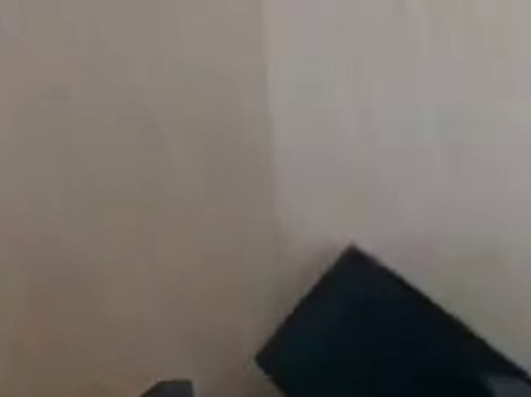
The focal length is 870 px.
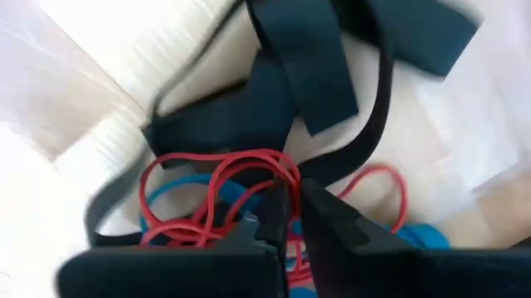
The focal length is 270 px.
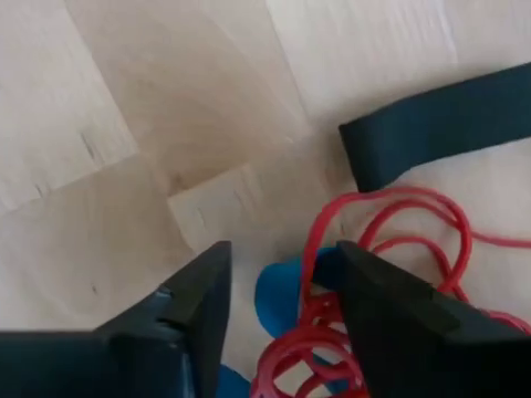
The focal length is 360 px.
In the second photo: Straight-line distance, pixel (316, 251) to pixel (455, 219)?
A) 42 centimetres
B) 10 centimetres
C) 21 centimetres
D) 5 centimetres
B
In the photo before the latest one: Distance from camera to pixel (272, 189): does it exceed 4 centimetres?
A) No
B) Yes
B
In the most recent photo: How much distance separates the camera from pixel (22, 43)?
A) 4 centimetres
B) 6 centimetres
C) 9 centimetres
C
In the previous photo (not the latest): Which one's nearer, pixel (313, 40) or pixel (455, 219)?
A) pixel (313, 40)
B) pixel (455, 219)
A
